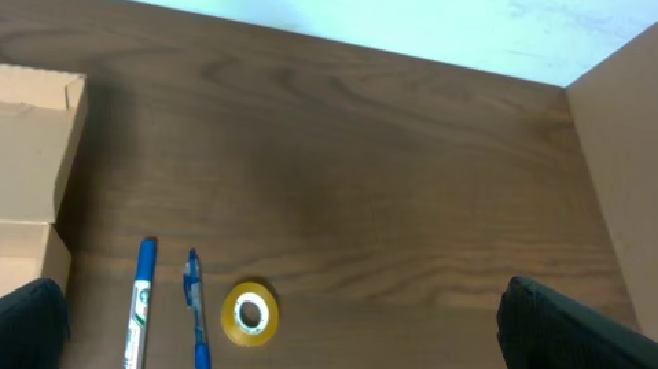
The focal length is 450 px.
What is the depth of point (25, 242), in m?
0.371
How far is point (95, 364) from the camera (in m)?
0.388
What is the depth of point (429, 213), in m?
0.540
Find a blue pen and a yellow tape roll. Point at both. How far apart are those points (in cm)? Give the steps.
Blue pen: at (138, 313), depth: about 40.3 cm
Yellow tape roll: at (247, 334), depth: about 41.4 cm
Gap across the image: about 10.2 cm
Depth gap = 41.4 - 40.3 = 1.1 cm
Total distance = sqrt(gap across the image^2 + depth gap^2) = sqrt(10.2^2 + 1.1^2) = 10.3 cm
